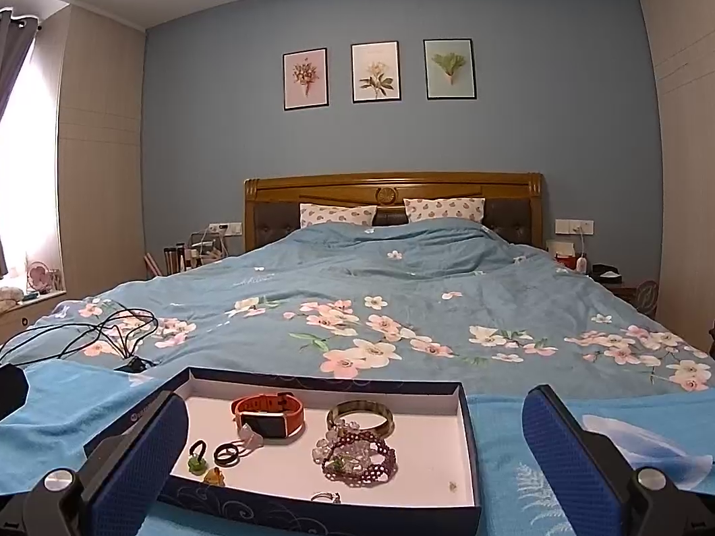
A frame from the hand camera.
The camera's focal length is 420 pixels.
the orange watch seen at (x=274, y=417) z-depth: 35 centimeters
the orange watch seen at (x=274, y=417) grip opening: 6 centimeters
